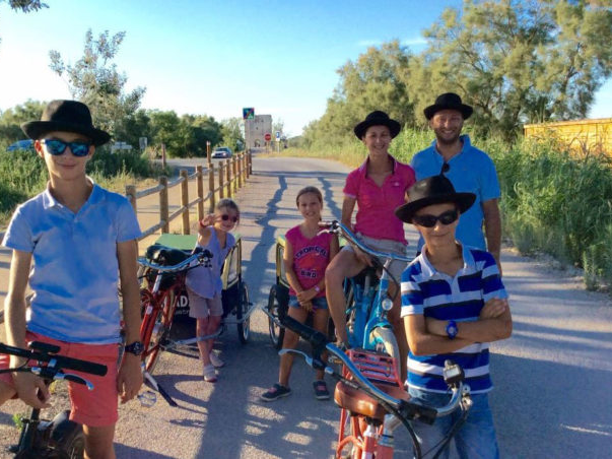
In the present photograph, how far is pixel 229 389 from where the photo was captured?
4.58 m

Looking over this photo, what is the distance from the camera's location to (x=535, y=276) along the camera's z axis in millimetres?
8155

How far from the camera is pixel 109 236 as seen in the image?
2.47 meters

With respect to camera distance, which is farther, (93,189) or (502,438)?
(502,438)

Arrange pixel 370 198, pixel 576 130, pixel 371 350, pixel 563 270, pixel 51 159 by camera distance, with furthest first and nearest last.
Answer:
pixel 576 130 > pixel 563 270 > pixel 370 198 > pixel 371 350 > pixel 51 159

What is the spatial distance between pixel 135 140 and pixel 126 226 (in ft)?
150

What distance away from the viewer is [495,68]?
3088 cm

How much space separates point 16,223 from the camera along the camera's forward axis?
237 cm

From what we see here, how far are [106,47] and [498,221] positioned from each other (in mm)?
25537

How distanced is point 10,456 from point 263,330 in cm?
295

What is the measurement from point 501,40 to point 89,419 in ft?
108

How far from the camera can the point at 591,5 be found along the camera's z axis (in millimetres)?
28061

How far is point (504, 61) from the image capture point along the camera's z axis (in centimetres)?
3004

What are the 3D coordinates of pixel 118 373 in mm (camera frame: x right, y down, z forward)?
(-835, 639, 2615)

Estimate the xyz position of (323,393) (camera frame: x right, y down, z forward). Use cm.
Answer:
(13, 122, 442)

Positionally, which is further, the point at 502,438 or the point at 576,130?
the point at 576,130

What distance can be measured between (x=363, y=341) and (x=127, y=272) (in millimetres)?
1869

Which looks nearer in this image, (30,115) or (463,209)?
(463,209)

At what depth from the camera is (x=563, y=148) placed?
11579 millimetres

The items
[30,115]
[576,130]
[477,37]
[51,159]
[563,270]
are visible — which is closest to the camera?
[51,159]

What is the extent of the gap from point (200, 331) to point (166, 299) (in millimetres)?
442

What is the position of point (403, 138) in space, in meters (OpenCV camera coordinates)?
(4.03, -3.76, 24.62)

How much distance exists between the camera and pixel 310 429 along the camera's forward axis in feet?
13.0
